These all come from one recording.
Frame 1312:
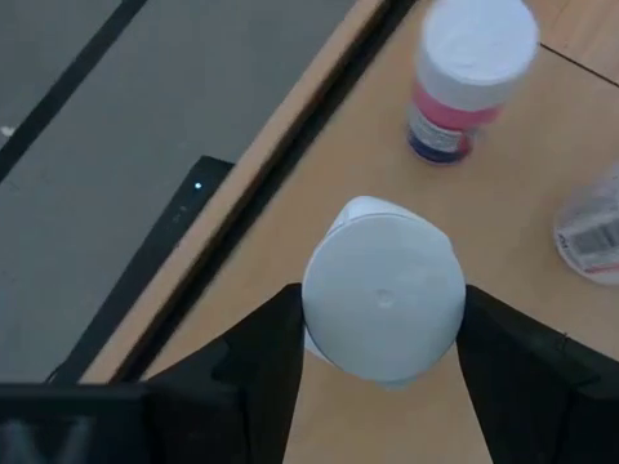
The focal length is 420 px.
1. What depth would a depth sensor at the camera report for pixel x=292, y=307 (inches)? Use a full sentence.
Pixel x=292, y=307 is at a depth of 3.6in.
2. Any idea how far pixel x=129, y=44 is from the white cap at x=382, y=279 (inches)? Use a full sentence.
The Euclidean distance from pixel x=129, y=44 to the white cap at x=382, y=279 measures 58.4in.
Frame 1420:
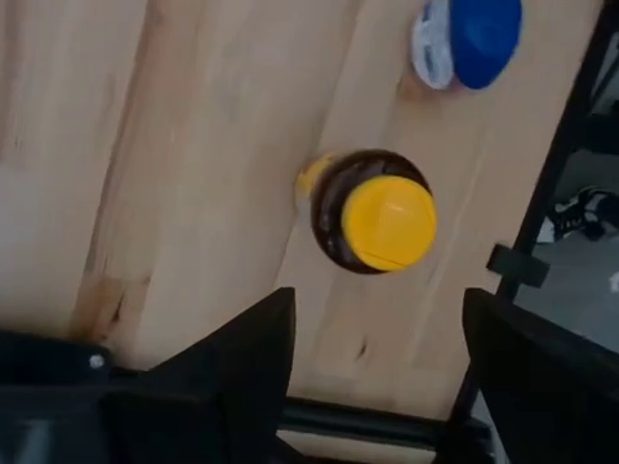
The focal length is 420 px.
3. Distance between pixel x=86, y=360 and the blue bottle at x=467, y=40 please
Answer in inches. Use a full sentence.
Measured in 3D, the distance from pixel x=86, y=360 to the blue bottle at x=467, y=40 is 13.1in.
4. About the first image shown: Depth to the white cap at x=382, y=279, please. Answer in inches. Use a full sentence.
The distance from the camera to the white cap at x=382, y=279 is 3.7in.
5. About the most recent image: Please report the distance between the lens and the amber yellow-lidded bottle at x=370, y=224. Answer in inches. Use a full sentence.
Along the camera's viewing axis, the amber yellow-lidded bottle at x=370, y=224 is 7.9in out.
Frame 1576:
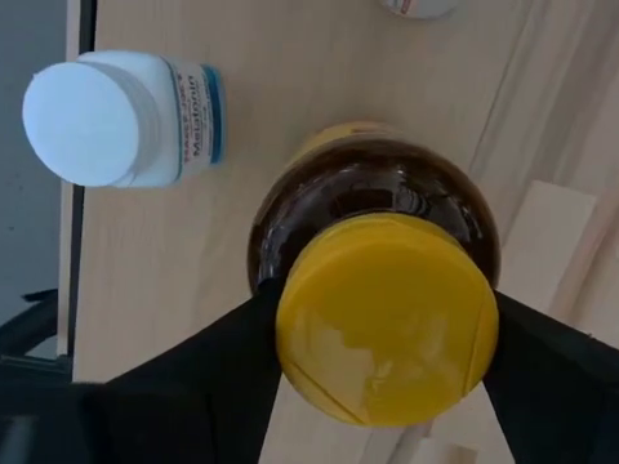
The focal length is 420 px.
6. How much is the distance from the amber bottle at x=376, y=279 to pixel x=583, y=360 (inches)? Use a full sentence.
Taking depth into account, the amber bottle at x=376, y=279 and pixel x=583, y=360 are 1.5in apart.
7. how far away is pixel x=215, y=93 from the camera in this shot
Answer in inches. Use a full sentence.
Pixel x=215, y=93 lies at roughly 7.7in from the camera.
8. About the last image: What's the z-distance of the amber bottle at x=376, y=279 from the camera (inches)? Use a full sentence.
The depth at the amber bottle at x=376, y=279 is 3.1in.
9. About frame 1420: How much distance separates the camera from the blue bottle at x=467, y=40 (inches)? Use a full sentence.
The z-distance from the camera to the blue bottle at x=467, y=40 is 9.4in.
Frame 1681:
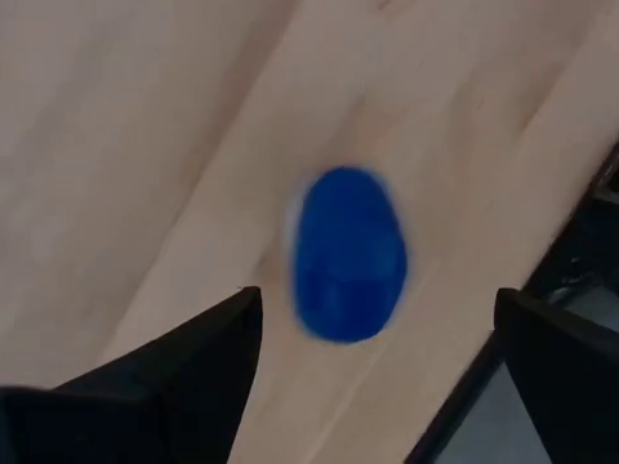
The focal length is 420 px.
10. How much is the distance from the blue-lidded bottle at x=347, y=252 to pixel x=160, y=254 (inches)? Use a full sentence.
A straight line from the blue-lidded bottle at x=347, y=252 to pixel x=160, y=254 would be 4.9in long.
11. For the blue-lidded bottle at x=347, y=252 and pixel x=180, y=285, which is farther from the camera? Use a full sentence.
Comparing pixel x=180, y=285 and the blue-lidded bottle at x=347, y=252, the more distant object is pixel x=180, y=285.
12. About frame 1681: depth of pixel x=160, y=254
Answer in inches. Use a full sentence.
The range from the camera to pixel x=160, y=254 is 8.8in.
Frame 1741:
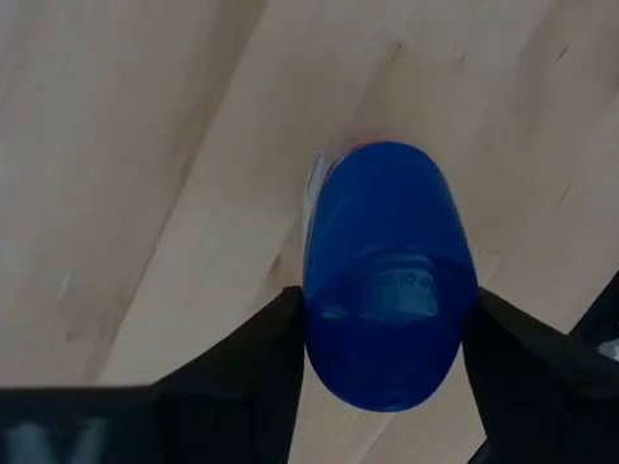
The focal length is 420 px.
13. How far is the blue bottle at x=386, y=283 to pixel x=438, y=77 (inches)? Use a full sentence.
The segment joining the blue bottle at x=386, y=283 and pixel x=438, y=77 has a length of 4.2in.
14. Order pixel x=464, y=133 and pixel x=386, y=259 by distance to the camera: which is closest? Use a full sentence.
Weighing pixel x=464, y=133 against pixel x=386, y=259 for camera distance, the nearer is pixel x=386, y=259.
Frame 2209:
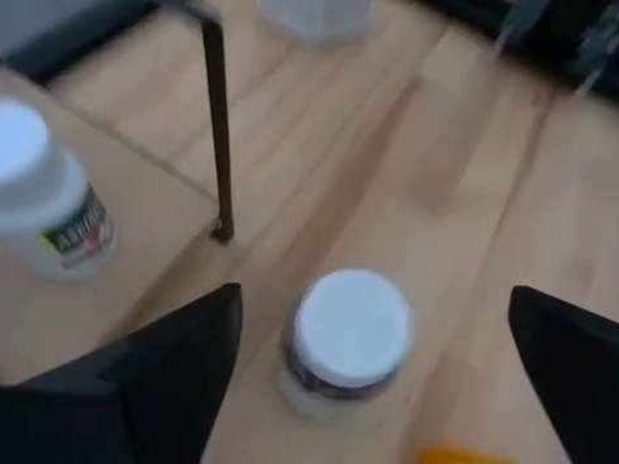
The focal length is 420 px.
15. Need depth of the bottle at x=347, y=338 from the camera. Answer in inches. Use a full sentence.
The bottle at x=347, y=338 is at a depth of 7.0in.
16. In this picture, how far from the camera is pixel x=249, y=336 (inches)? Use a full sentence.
Pixel x=249, y=336 is at a depth of 11.4in.
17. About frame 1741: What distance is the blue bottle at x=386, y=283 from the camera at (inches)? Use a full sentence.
Seen from the camera, the blue bottle at x=386, y=283 lies at a depth of 3.5in.
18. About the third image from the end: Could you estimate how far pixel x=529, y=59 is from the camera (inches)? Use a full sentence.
Pixel x=529, y=59 is at a depth of 8.6in.
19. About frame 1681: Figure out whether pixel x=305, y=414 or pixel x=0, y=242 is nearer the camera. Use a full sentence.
When pixel x=0, y=242 and pixel x=305, y=414 are compared by distance to the camera, the closer is pixel x=0, y=242.
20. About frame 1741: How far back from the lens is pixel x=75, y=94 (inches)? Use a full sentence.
Pixel x=75, y=94 has a depth from the camera of 6.3in.
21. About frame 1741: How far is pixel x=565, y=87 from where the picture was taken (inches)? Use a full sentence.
The distance between the lens and pixel x=565, y=87 is 6.3in.
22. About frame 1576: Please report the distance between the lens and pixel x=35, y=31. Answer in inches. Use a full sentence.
From where the picture was taken, pixel x=35, y=31 is about 44.9in away.
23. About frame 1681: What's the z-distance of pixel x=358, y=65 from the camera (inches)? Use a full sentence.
The z-distance from the camera to pixel x=358, y=65 is 8.3in.
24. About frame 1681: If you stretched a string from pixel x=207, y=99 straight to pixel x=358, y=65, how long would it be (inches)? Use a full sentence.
Pixel x=207, y=99 and pixel x=358, y=65 are 3.1in apart.
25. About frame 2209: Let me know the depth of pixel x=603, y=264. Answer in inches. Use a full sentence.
Pixel x=603, y=264 lies at roughly 13.6in from the camera.
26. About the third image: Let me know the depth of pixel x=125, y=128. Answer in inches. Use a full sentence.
Measured from the camera, pixel x=125, y=128 is 5.4in away.
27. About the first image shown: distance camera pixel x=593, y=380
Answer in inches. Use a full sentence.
The depth of pixel x=593, y=380 is 2.2in.
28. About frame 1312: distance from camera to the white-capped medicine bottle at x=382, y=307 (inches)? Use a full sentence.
Judging by eye, the white-capped medicine bottle at x=382, y=307 is 3.7in from the camera.
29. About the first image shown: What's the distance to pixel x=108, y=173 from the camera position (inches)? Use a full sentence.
The estimated depth of pixel x=108, y=173 from the camera is 49.4in.
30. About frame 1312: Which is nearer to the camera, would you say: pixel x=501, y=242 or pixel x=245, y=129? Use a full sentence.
Of pixel x=501, y=242 and pixel x=245, y=129, the shallower in depth is pixel x=501, y=242.
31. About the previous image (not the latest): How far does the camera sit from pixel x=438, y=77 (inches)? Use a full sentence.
The z-distance from the camera to pixel x=438, y=77 is 6.3in.
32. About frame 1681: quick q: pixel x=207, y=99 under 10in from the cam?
Yes.
